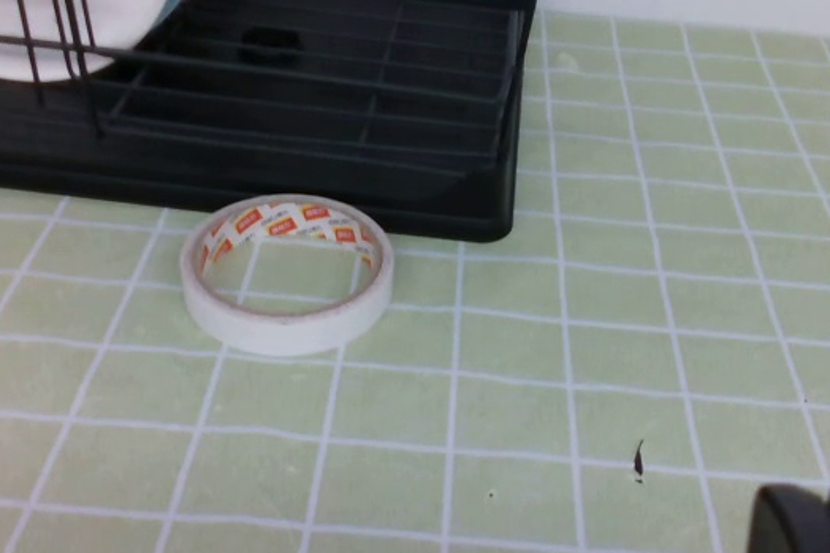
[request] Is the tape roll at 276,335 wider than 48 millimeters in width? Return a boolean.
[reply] true
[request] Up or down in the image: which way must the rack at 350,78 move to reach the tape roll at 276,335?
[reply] down
